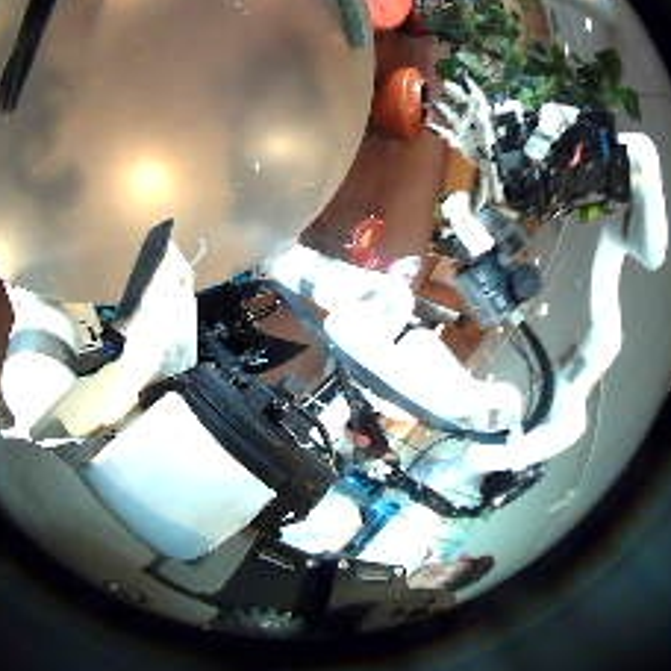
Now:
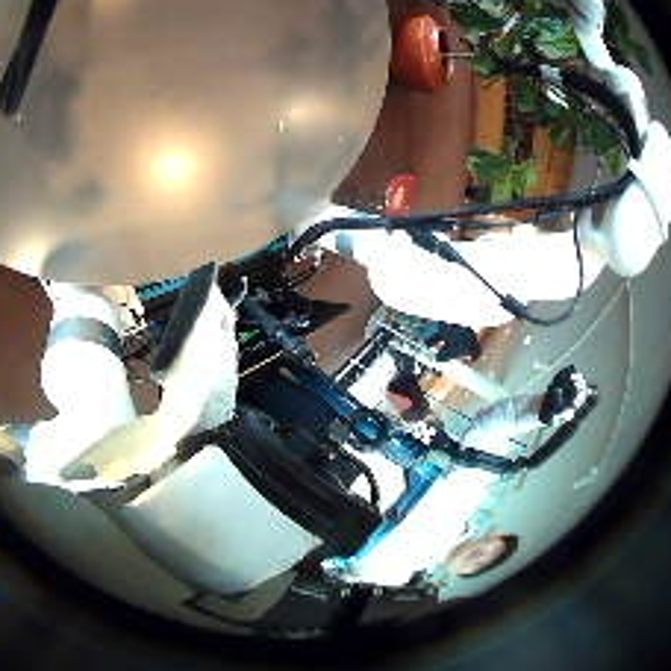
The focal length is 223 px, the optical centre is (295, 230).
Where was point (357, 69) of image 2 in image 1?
[336, 118]
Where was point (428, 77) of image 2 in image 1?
[406, 126]
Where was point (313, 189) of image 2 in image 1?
[282, 224]
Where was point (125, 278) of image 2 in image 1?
[87, 295]
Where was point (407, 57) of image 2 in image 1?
[388, 105]
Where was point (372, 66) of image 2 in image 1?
[351, 116]
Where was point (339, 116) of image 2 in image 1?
[313, 162]
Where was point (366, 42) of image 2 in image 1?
[348, 93]
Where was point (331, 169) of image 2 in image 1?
[299, 212]
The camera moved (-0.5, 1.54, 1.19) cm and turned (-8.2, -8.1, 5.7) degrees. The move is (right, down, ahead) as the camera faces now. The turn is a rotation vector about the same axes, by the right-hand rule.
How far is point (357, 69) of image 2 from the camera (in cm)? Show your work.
In image 1: (336, 118)
Lens distortion: too large to triangulate
Estimated depth ≈ 37.6 cm
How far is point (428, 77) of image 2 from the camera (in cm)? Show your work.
In image 1: (406, 126)
Lens distortion: too large to triangulate
Estimated depth ≈ 128.9 cm
